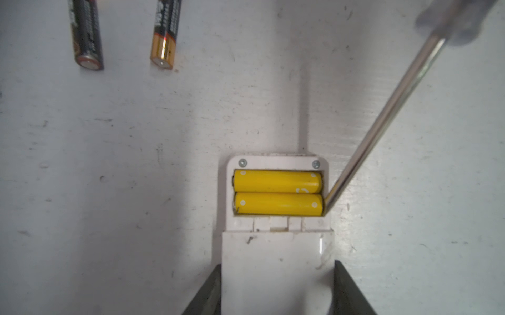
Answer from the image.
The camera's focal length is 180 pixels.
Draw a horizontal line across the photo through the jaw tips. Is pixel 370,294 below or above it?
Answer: below
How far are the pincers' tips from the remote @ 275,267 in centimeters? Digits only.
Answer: 2.2
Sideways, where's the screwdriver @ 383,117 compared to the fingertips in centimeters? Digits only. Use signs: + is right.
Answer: 3.7
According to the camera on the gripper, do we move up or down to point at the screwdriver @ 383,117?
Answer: up
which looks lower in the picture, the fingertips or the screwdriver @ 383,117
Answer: the fingertips
